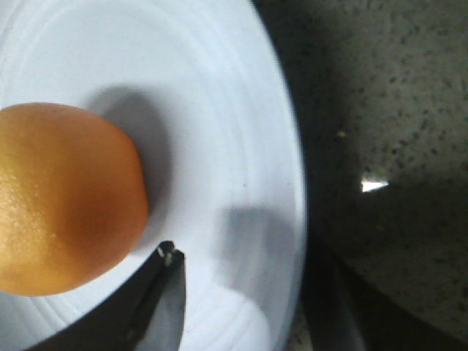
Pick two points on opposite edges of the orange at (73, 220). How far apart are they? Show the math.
Real size ≈ 6.8 cm
Opposite edges: (73, 107), (73, 287)
Apparent size = 287 - 107 = 180 px
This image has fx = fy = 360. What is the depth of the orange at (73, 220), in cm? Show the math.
Distance = focal length * real size / apparent size = 360 * 6.8 / 180 = 13.6 cm
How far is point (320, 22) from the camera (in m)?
0.121
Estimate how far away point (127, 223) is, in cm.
14.1
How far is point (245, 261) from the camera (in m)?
0.141
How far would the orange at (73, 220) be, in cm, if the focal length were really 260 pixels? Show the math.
Distance = focal length * real size / apparent size = 260 * 6.8 / 180 = 9.8 cm
